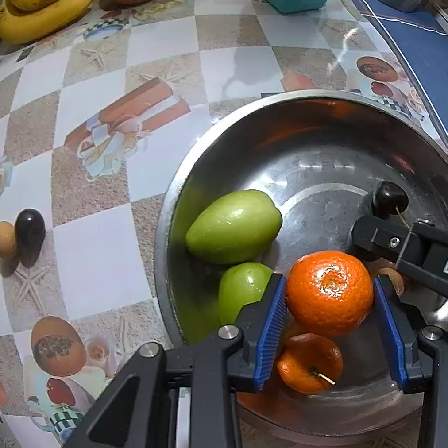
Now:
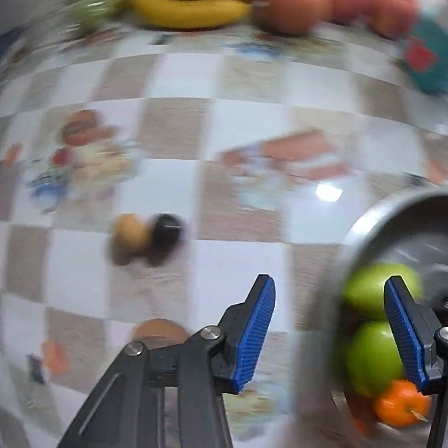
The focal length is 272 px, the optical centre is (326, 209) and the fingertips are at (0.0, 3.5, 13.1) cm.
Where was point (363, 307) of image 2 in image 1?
[210, 252]
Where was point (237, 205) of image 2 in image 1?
[83, 180]
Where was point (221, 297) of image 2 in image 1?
[82, 278]
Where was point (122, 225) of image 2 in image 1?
out of view
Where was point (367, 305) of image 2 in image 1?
[214, 249]
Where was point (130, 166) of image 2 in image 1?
[2, 180]
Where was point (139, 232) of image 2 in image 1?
[7, 237]
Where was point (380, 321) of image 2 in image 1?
[242, 264]
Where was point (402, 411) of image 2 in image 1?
[307, 375]
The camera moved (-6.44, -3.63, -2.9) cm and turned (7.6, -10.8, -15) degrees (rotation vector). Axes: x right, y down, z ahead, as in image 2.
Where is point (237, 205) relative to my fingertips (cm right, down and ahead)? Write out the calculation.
In image 1: (83, 180)
Lens distortion: too large to triangulate
Depth: about 18.8 cm
Right of the camera: about -6.4 cm
Down from the camera: about -0.3 cm
From the fingertips = (right, down, depth) - fingertips = (-6.4, -0.3, 18.8) - (0.0, 3.5, 13.1) = (-6.4, -3.8, 5.7) cm
Would the fingertips close on that exact spot? no
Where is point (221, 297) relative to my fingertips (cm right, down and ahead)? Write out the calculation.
In image 1: (82, 278)
Lens distortion: too large to triangulate
Depth: about 16.4 cm
Right of the camera: about -7.0 cm
Down from the camera: about 5.8 cm
From the fingertips = (right, down, depth) - fingertips = (-7.0, 5.8, 16.4) - (0.0, 3.5, 13.1) = (-7.0, 2.3, 3.3) cm
Would the fingertips close on that exact spot? no
